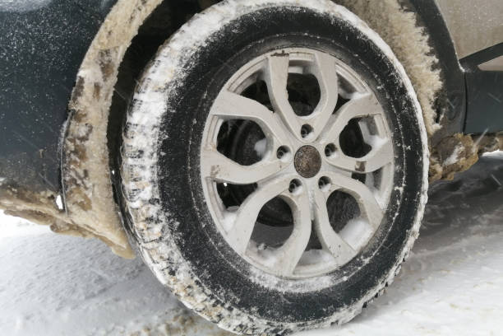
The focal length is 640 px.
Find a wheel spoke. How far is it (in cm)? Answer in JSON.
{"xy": [325, 91], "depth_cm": 122.6}
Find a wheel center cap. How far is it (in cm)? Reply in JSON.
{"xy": [307, 161], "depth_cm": 119.8}
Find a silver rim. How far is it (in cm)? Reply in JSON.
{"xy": [297, 163], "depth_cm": 118.9}
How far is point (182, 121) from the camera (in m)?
1.075
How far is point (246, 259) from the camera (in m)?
1.127
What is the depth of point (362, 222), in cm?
128.0
